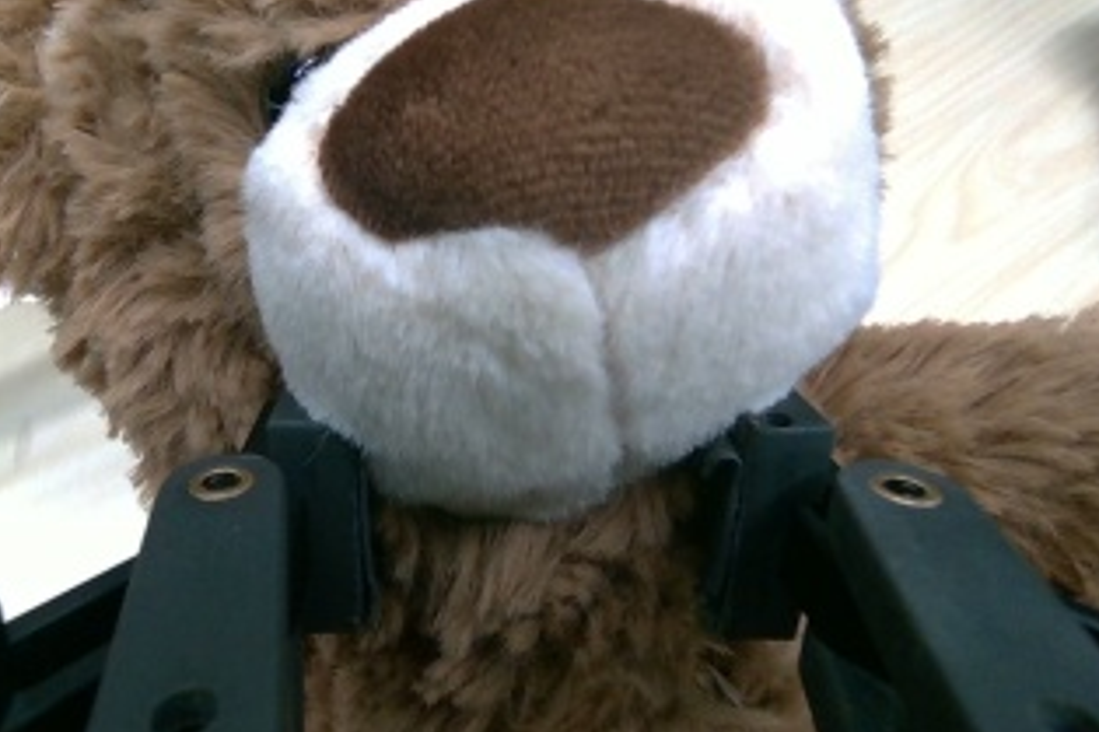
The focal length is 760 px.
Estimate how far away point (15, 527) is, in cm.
27.1
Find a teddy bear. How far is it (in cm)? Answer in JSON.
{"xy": [411, 162], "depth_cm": 7.3}
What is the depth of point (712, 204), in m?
0.070
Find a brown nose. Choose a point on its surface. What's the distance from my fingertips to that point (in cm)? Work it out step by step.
Where the fingertips would meet: pixel (515, 376), depth ≈ 11.4 cm
Brown nose: pixel (568, 99), depth ≈ 7.1 cm
Ahead = object depth − fingertip depth = 7.1 − 11.4 = -4.3 cm
Right of the fingertips ≈ 0.1 cm
Down from the fingertips ≈ -2.9 cm
Distance = √(ahead² + right² + down²) = √((-4.3)² + 0.1² + (-2.9)²) = 5.2 cm
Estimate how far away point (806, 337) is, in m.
0.078
